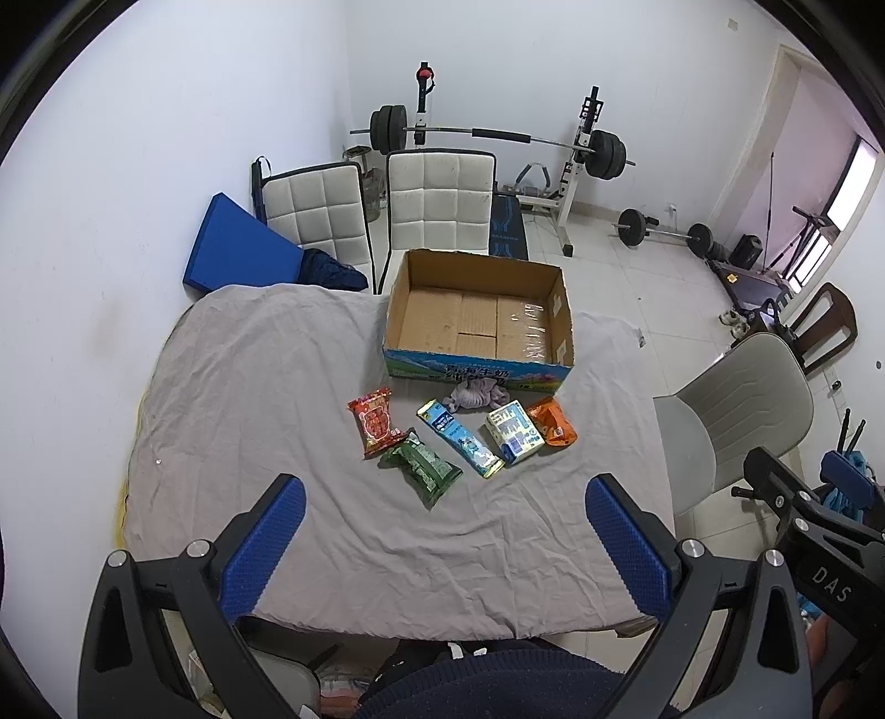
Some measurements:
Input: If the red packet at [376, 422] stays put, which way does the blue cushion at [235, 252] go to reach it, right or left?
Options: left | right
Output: right
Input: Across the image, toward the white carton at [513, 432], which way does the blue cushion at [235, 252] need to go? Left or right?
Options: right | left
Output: right
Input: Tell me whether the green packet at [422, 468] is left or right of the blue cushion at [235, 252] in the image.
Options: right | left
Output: right
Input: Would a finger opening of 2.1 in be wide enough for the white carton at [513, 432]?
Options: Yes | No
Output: No
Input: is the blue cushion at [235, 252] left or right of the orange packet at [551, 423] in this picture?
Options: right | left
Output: left
